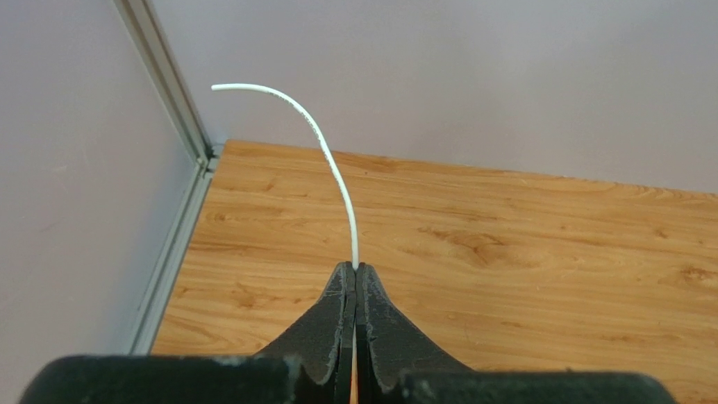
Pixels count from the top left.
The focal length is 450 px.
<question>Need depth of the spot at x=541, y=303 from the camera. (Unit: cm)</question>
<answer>about 62 centimetres</answer>
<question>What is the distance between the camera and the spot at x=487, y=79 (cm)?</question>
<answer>about 59 centimetres</answer>
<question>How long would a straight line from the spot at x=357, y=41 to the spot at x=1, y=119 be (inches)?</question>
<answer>about 15 inches</answer>
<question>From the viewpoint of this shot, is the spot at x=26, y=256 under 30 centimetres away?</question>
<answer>no</answer>
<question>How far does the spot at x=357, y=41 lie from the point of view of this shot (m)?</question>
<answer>about 0.57 metres</answer>
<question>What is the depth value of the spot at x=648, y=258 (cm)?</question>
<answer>about 66 centimetres</answer>
